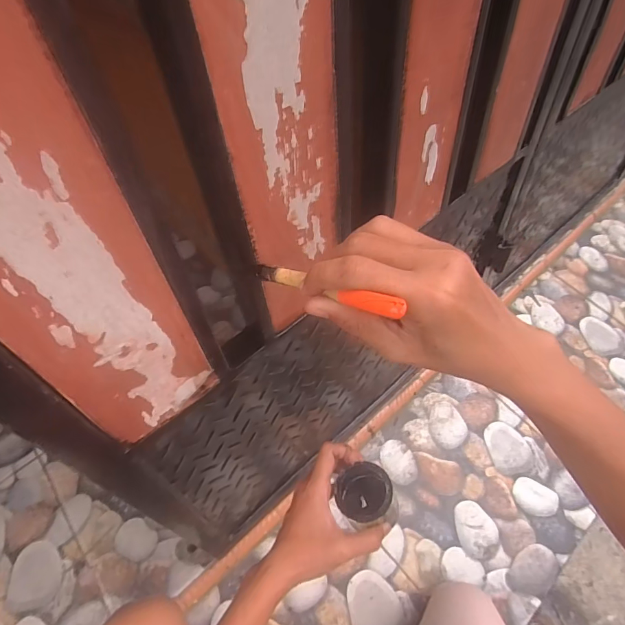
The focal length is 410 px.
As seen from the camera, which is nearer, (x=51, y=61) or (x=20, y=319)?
(x=51, y=61)

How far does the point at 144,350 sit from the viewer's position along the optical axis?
0.31m

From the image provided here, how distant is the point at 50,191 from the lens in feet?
0.68

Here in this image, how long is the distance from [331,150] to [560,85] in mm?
436

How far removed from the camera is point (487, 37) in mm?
387

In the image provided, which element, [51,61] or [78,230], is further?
[78,230]

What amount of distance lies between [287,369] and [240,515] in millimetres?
331

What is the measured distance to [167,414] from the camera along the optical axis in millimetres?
365

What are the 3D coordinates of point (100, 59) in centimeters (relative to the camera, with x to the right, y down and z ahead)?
(-9.7, -11.6, 19.0)

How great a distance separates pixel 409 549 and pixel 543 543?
0.26 meters

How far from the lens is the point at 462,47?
370 millimetres

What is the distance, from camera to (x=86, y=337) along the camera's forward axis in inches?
10.52

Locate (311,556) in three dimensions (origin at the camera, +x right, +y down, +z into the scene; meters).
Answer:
(-0.001, 0.221, 0.376)

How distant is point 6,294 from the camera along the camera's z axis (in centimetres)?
21.9

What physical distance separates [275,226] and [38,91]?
0.18m

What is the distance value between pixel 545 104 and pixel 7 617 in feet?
3.71

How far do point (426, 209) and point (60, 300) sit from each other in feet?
1.30

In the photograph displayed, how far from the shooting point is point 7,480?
822mm

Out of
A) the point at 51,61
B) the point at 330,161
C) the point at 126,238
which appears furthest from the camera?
the point at 330,161

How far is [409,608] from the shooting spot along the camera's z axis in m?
0.70

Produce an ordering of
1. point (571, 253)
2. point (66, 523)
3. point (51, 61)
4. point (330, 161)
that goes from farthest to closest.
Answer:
point (571, 253) > point (66, 523) > point (330, 161) > point (51, 61)

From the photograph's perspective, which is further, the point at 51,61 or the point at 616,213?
the point at 616,213

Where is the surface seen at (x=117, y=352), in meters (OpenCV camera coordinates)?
(-0.137, 0.028, 0.291)
